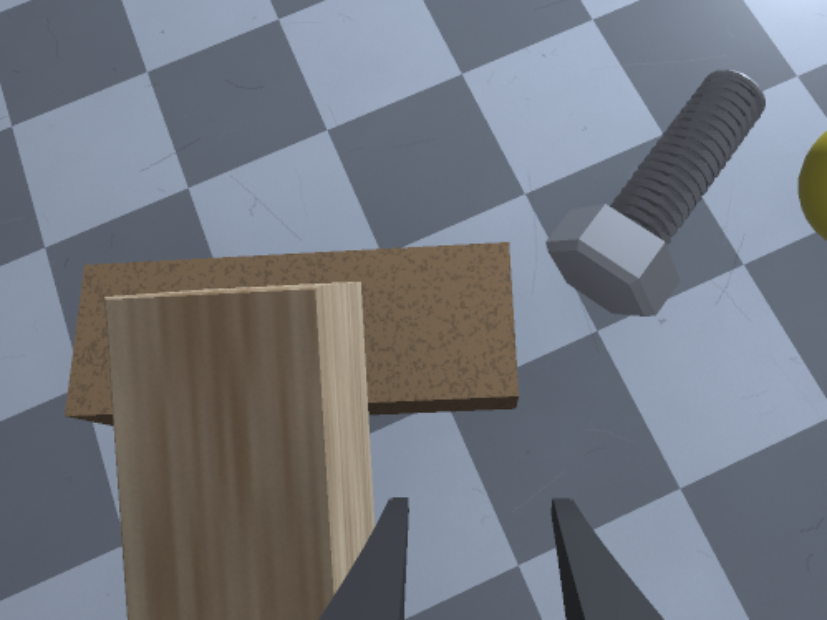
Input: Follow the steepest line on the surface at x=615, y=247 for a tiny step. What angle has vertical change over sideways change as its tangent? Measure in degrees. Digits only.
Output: 0
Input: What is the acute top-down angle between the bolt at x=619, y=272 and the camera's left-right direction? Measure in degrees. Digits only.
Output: 52
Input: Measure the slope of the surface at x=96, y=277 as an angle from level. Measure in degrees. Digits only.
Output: 0
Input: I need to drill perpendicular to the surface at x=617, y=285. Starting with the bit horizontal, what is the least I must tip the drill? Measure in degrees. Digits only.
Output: 1
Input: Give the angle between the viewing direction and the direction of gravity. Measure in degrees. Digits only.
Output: 17
